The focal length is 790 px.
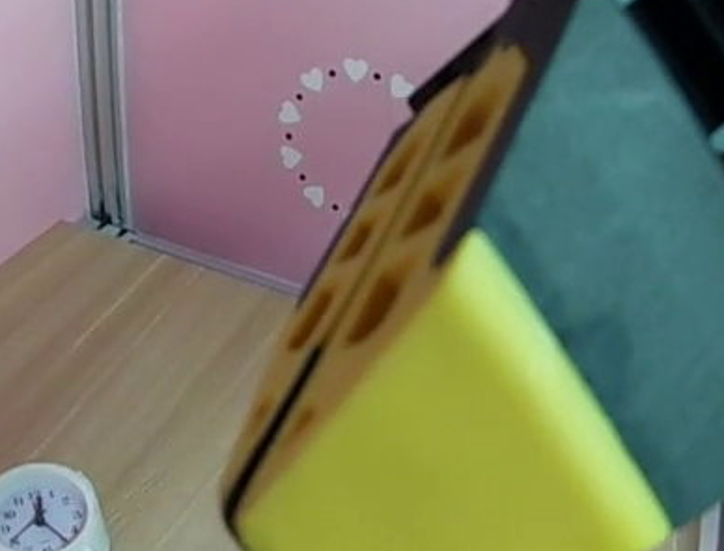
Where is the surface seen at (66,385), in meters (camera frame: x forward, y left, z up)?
(0.620, 0.246, -0.095)

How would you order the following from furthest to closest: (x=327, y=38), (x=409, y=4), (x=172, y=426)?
(x=327, y=38), (x=409, y=4), (x=172, y=426)

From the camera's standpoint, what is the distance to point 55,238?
797 mm

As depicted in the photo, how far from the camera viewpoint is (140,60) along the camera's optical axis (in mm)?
792

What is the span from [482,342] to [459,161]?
0.022 meters

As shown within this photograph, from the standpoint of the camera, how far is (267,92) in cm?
75.7

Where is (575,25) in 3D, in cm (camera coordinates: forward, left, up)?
(6.9, -2.1, 2.3)

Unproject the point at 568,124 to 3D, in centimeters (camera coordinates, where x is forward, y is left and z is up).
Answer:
(6.7, -1.8, 1.3)

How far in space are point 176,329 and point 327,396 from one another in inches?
25.57

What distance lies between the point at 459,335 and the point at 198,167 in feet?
2.633

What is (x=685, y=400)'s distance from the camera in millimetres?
67

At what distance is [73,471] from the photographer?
497 mm

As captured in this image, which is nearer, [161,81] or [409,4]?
[409,4]

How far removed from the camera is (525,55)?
76mm

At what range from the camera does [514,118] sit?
0.220 feet

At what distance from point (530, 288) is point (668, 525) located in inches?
1.04

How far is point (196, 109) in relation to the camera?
798mm

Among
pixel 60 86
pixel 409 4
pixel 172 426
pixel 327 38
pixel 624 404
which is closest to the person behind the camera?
pixel 624 404

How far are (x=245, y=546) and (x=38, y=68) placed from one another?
762 mm

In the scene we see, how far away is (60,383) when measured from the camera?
619 millimetres

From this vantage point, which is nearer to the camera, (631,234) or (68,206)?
(631,234)

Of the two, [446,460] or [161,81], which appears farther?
[161,81]

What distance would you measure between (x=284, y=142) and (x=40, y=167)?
264 millimetres
